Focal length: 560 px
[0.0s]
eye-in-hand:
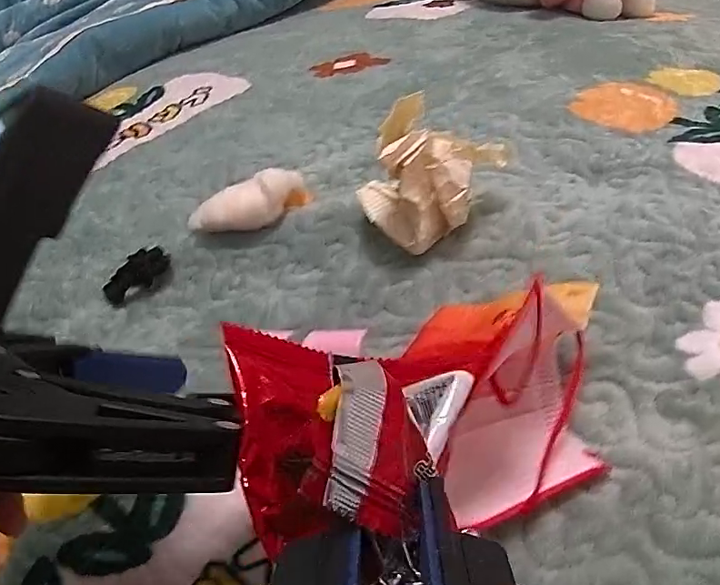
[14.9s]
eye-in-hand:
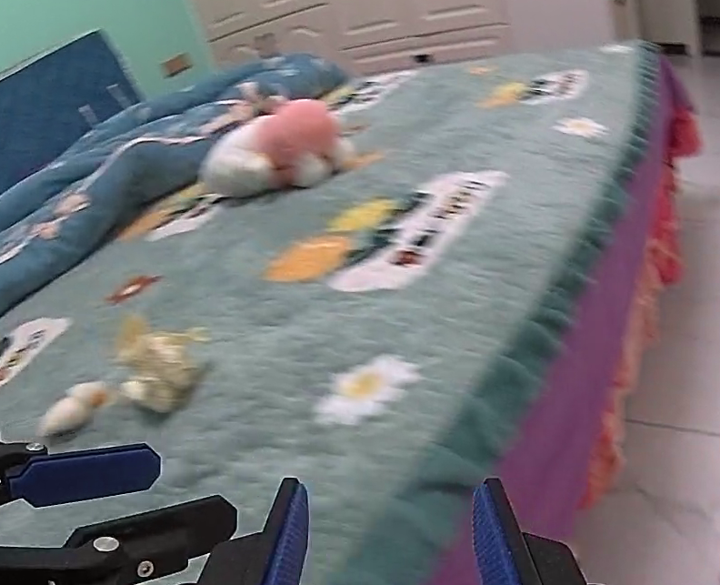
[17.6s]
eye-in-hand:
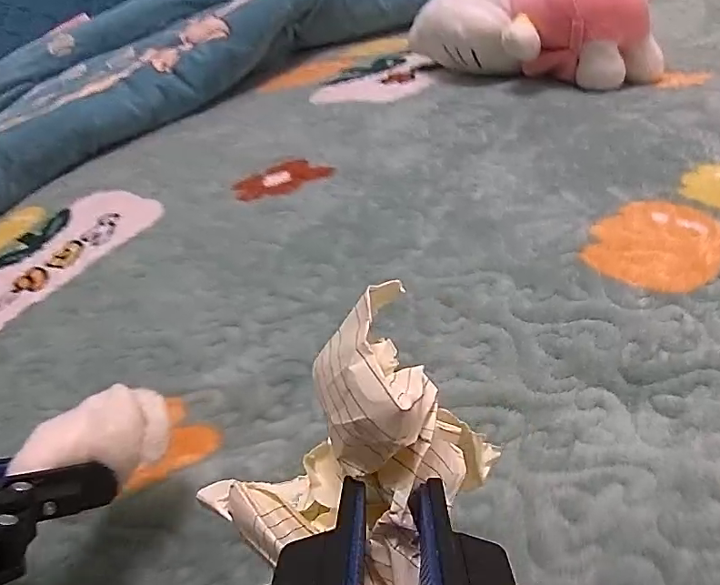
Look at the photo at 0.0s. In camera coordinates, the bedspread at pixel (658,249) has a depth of 27.5 centimeters.
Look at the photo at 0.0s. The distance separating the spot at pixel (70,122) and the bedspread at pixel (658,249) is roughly 27.9 centimeters.
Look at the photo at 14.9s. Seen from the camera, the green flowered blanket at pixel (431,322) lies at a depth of 43.5 centimeters.
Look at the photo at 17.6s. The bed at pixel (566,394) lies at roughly 22.4 centimeters from the camera.
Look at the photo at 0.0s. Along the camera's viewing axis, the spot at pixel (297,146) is 46.2 centimeters out.
